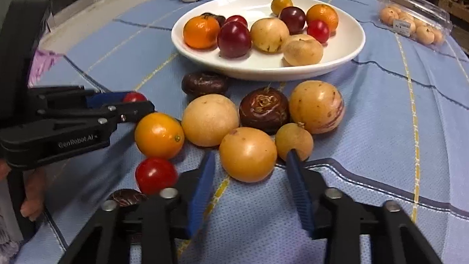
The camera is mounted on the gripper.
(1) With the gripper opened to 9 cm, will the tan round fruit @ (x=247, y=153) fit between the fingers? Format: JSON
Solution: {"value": true}
